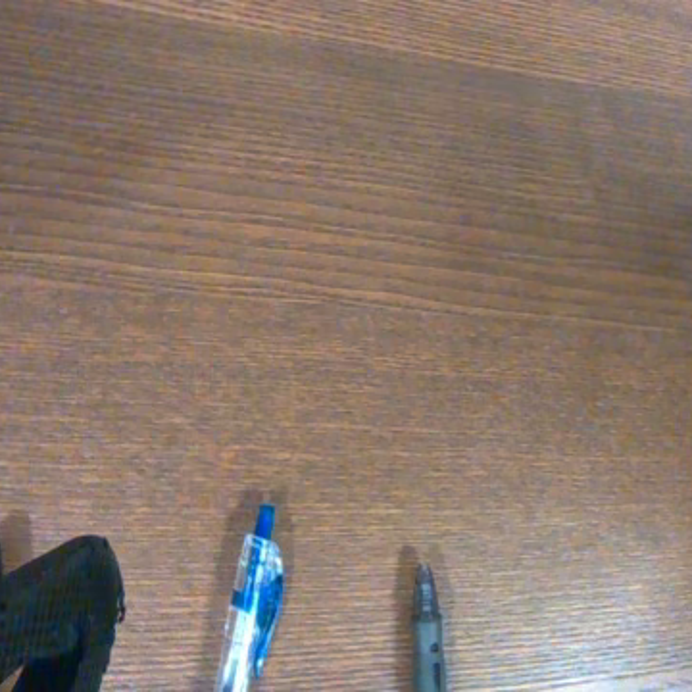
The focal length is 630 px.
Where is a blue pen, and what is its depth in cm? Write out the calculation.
Pixel: (256, 608)
Edges: (231, 595), (282, 604)
Size in pixels = √((282 - 231)² + (604 - 595)²) = 52 px
Real size ≈ 1.7 cm
Depth = focal length × real size / size in pixels = 630 × 1.7 / 52 = 20.6 cm
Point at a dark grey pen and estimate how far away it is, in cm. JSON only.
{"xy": [425, 612], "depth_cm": 21.8}
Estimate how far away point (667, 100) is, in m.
0.273
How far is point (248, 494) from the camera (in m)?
0.215
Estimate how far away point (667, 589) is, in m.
0.243
